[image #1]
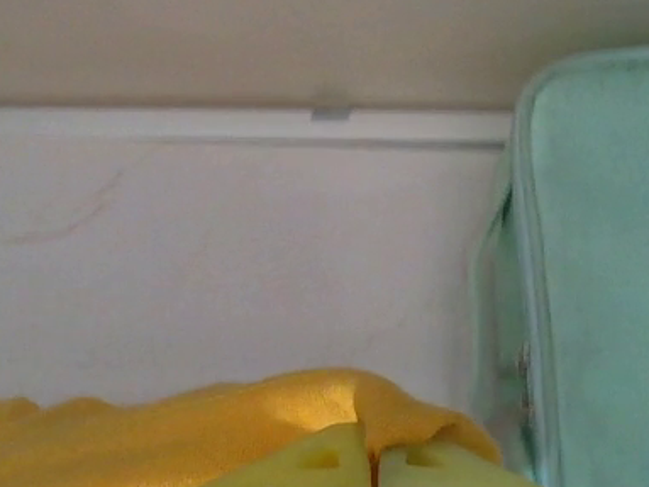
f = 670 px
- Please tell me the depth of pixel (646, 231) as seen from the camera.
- The distance from the camera to pixel (646, 231) is 28.9 cm.
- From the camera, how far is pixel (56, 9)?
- Pixel (56, 9) appears at a camera distance of 34.7 cm.
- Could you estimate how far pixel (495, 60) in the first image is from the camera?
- The camera depth at pixel (495, 60) in the first image is 36.5 cm.
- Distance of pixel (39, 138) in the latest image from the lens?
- In camera coordinates, pixel (39, 138) in the latest image has a depth of 42.1 cm.
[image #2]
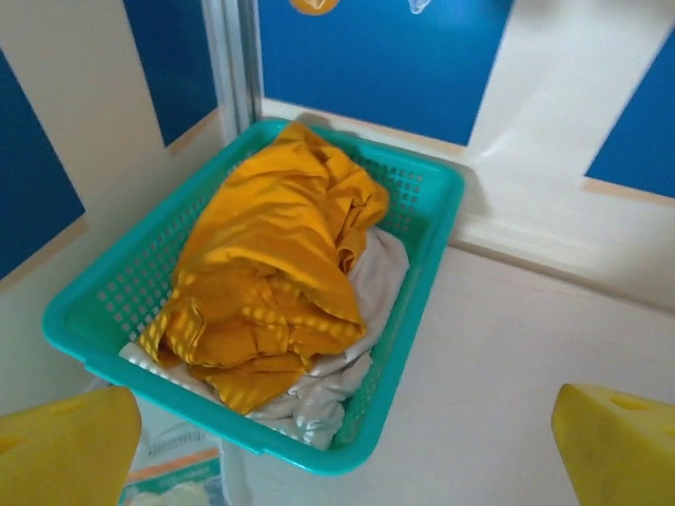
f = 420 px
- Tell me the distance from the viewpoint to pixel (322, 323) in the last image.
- The image puts pixel (322, 323) in the last image at a depth of 37.7 cm.
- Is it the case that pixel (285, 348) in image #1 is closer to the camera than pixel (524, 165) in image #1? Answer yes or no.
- no
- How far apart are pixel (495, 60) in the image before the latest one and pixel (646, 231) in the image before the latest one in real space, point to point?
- Pixel (495, 60) in the image before the latest one and pixel (646, 231) in the image before the latest one sit about 13.3 cm from each other.
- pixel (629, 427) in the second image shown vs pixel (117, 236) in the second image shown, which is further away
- From the camera's viewpoint, the farther of pixel (629, 427) in the second image shown and pixel (117, 236) in the second image shown is pixel (117, 236) in the second image shown.
